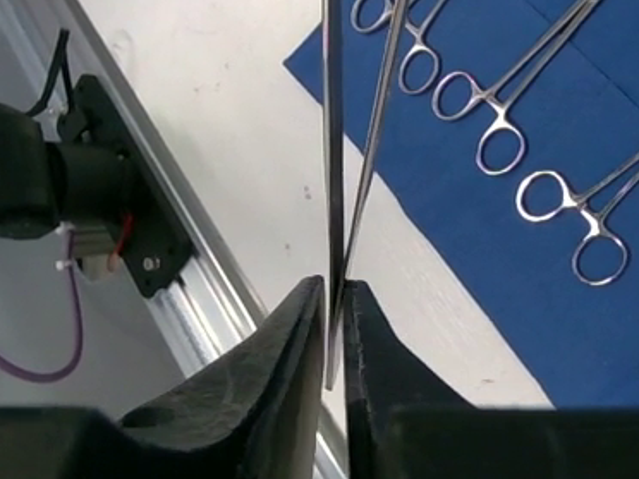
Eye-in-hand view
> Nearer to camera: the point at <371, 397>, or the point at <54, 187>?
point at <371, 397>
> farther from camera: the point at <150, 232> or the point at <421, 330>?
point at <150, 232>
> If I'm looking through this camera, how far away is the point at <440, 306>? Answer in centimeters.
38
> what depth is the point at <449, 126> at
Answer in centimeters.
37
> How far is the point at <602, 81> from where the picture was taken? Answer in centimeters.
31
